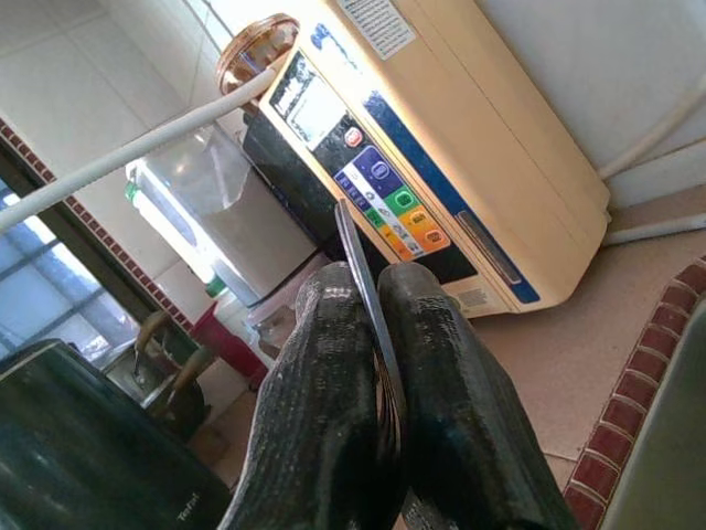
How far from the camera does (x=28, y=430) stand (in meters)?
0.369

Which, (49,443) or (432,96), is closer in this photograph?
(432,96)

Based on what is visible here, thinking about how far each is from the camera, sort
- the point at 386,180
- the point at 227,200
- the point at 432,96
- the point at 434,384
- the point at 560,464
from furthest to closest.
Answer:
the point at 227,200 → the point at 386,180 → the point at 432,96 → the point at 560,464 → the point at 434,384

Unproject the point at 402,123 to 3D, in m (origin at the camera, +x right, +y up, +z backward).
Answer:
(0.035, 0.092, -0.301)

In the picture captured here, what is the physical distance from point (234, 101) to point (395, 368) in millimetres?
379

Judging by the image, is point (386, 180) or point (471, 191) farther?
point (386, 180)

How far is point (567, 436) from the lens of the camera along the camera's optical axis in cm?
24.8

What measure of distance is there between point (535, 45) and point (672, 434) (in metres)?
0.309

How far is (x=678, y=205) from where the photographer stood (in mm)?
348

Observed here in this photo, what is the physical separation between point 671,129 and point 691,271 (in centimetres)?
12.3

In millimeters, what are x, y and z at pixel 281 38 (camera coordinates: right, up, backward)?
(-78, 246, -490)

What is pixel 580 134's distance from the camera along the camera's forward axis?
39.1 centimetres

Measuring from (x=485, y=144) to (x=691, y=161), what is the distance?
177 millimetres

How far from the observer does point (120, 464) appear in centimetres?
39.5

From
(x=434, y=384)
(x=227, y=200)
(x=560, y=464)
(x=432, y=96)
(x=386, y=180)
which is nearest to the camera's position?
(x=434, y=384)

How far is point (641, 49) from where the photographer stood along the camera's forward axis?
322 millimetres

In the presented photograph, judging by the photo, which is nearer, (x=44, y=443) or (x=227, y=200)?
(x=44, y=443)

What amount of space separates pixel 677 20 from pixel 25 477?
598 mm

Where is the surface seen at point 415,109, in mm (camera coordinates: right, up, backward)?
(43, 100, -295)

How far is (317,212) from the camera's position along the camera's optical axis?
46.1 cm

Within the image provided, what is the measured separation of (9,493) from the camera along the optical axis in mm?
343

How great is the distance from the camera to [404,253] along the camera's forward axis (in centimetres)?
38.9

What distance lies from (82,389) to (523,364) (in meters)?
0.393
